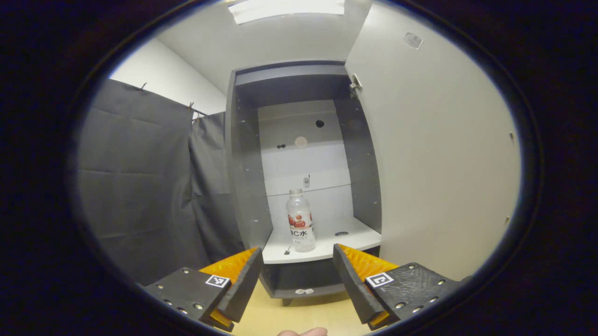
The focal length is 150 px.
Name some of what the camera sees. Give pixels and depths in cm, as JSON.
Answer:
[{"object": "cabinet", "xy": [243, 186], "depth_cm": 37.1}, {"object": "white shelf", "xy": [327, 245], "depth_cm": 39.0}]

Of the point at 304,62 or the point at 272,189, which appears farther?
the point at 272,189

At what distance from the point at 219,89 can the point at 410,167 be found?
9.660ft

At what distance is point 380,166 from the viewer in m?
0.34

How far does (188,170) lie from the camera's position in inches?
36.35

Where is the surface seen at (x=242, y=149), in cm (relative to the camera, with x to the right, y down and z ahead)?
(-15.8, -6.8, 40.1)

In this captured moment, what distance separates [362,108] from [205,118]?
4.260ft

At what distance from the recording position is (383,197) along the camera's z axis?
33.8cm

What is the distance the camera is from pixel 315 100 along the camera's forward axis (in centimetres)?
64.7

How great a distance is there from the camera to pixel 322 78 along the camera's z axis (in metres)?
0.40

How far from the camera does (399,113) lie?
0.725ft

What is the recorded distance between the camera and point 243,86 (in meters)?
0.38

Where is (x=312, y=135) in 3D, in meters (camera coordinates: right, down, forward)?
(0.064, -0.176, 0.640)

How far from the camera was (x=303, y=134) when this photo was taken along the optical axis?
64.0 centimetres

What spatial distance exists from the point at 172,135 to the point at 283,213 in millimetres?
1035

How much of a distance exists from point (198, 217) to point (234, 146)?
914mm

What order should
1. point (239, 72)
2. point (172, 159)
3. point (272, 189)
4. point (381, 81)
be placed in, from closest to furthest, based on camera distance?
point (381, 81) < point (239, 72) < point (272, 189) < point (172, 159)

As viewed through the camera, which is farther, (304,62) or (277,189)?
(277,189)
